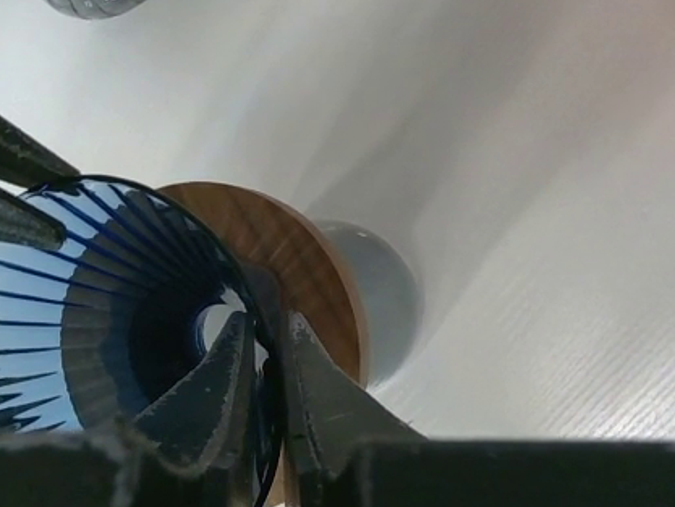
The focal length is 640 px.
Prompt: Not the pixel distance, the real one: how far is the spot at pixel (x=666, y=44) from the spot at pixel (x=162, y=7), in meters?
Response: 0.248 meters

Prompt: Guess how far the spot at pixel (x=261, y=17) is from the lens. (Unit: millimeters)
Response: 327 millimeters

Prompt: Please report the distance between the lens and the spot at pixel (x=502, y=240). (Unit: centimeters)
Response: 29.8 centimeters

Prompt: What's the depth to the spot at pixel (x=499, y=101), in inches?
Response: 11.7 inches

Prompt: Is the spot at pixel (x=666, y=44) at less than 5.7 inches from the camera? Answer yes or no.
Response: No

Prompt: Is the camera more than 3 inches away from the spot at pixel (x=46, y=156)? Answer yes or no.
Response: Yes

